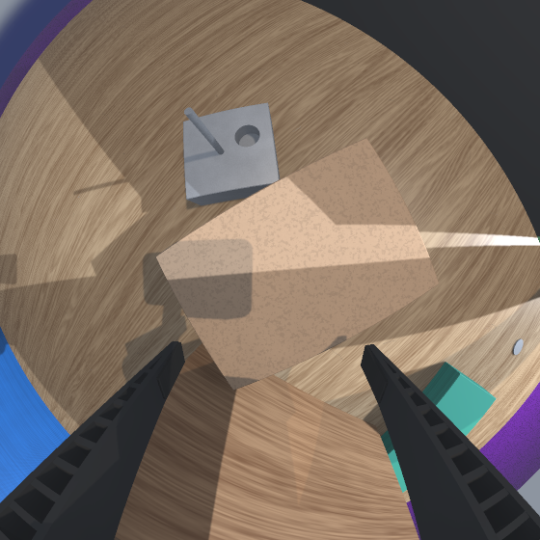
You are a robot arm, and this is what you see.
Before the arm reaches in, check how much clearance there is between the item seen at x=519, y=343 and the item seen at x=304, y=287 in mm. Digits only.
216
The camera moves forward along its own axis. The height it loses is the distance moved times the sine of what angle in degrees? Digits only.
82
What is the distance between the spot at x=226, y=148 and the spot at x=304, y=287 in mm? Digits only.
117
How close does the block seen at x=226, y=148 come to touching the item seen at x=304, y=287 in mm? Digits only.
7
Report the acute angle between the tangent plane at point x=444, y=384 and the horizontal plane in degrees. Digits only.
89
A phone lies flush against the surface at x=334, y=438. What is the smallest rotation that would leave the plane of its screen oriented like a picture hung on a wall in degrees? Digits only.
0
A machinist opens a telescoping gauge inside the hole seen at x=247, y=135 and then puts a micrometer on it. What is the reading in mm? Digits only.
19
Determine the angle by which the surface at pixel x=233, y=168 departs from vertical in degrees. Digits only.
90
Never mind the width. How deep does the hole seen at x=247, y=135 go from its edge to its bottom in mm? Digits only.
15
